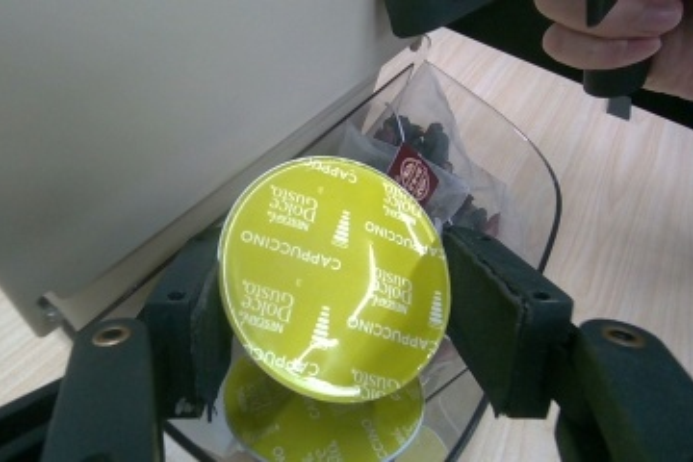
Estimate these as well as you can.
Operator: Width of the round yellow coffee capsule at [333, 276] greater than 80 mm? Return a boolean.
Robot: False
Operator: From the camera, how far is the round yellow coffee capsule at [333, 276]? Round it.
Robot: Around 3 in.
